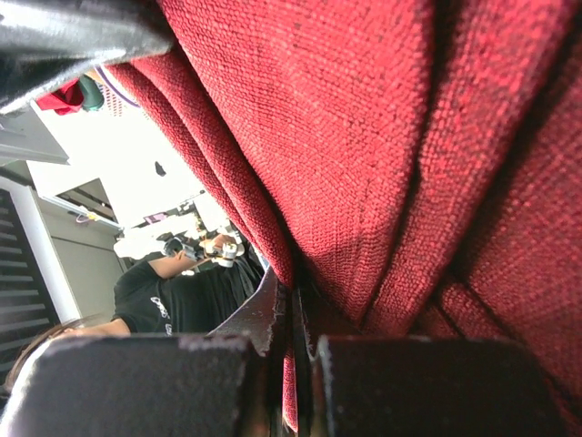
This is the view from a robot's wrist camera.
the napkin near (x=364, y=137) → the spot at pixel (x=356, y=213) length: 2 centimeters
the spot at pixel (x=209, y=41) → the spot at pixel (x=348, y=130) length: 4 centimeters
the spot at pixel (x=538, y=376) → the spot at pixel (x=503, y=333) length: 4 centimeters
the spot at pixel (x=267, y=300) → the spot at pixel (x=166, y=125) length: 6 centimeters
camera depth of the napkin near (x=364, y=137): 6 centimeters
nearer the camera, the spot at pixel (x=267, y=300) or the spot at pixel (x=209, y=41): the spot at pixel (x=209, y=41)
